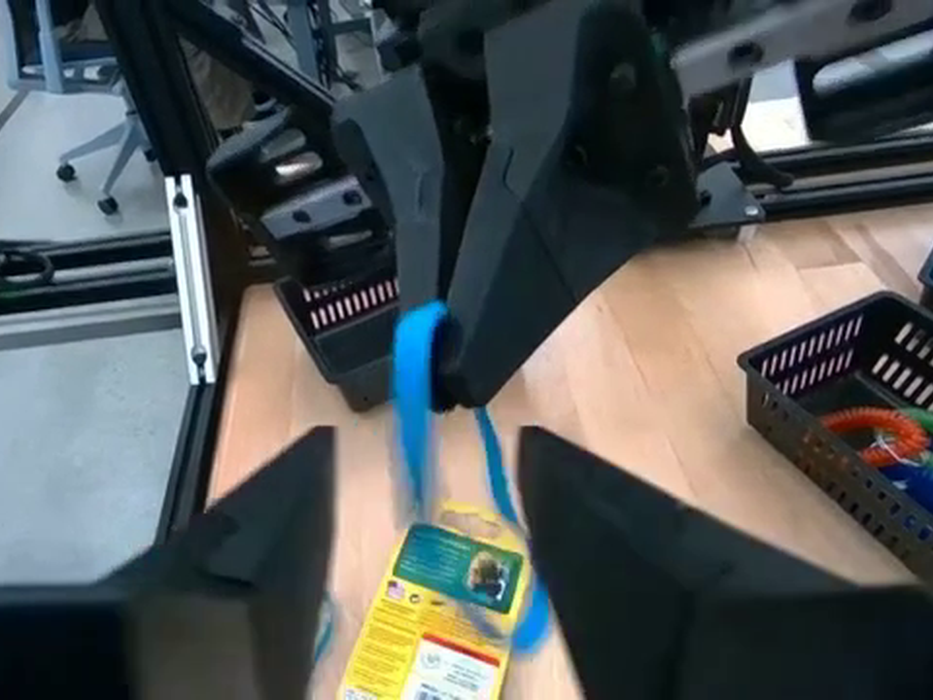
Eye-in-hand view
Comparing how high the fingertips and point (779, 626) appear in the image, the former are higher.
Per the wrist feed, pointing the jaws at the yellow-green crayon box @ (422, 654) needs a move down.
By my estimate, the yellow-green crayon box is 30.1 cm from the camera.
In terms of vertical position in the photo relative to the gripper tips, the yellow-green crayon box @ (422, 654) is further down.
